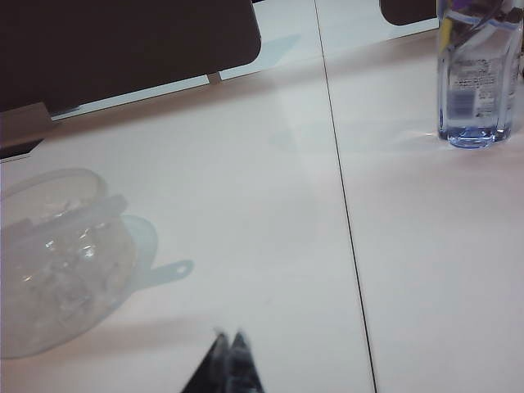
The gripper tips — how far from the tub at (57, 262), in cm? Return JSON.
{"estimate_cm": 24.0}
